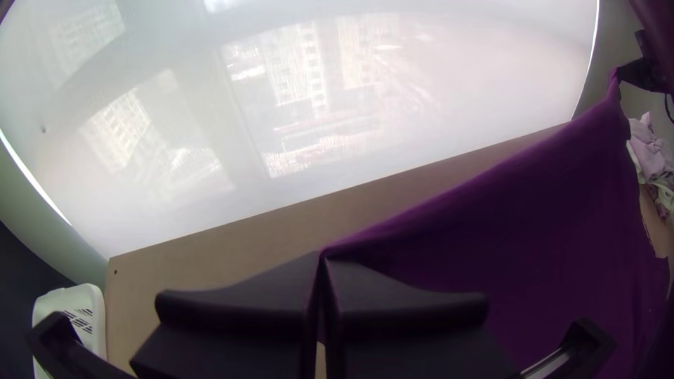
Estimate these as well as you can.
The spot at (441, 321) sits 0.039 metres from the camera.
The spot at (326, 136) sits 0.458 metres from the camera.
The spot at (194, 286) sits 0.205 metres from the camera.
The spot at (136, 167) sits 0.367 metres from the camera.
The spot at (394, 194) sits 0.240 metres from the camera.
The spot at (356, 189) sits 0.252 metres from the camera.
